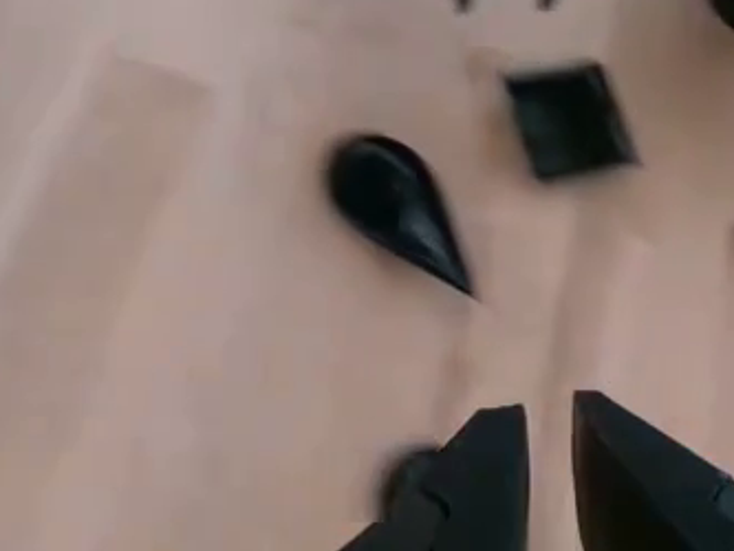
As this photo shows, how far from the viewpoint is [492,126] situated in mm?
366

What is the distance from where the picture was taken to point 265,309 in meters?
0.322

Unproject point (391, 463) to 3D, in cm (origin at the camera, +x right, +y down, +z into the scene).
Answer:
(1.1, 8.2, 31.1)

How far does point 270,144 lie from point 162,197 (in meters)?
0.054

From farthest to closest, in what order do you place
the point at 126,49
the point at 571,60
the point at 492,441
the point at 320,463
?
the point at 571,60
the point at 126,49
the point at 320,463
the point at 492,441

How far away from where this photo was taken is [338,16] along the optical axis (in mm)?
368

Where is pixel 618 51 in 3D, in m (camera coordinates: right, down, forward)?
(0.144, -0.129, 0.395)

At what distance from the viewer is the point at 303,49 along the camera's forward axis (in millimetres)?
359

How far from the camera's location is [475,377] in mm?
328

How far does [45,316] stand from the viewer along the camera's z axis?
30.6cm

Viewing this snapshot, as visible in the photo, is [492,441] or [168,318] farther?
[168,318]

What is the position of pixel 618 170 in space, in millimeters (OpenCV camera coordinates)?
(136, -57, 372)

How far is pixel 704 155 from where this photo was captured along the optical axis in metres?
0.386

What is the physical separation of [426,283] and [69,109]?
0.173 m

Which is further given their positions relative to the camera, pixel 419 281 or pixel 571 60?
pixel 571 60

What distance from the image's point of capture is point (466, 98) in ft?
1.208

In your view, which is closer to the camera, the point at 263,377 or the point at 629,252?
the point at 263,377

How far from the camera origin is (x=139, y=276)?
1.039 feet

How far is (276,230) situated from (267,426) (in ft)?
0.286

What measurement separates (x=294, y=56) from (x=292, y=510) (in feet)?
0.694

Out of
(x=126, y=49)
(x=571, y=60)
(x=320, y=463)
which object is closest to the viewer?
(x=320, y=463)

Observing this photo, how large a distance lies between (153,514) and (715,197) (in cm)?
32.3

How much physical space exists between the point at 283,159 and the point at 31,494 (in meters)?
0.171
